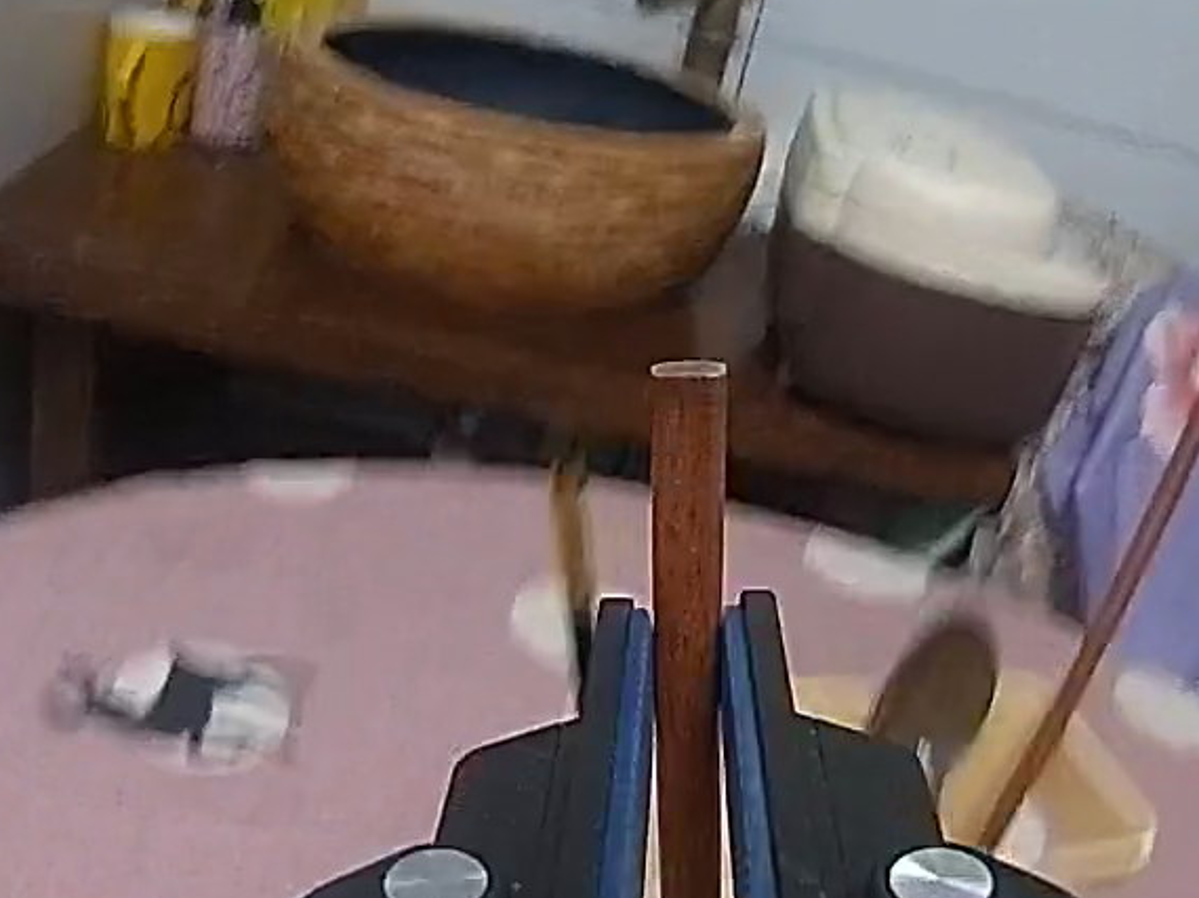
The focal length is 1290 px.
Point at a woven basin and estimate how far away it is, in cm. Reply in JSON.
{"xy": [491, 171], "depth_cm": 83.5}
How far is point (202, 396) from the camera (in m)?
0.99
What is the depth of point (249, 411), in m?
1.04
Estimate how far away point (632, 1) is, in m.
1.23
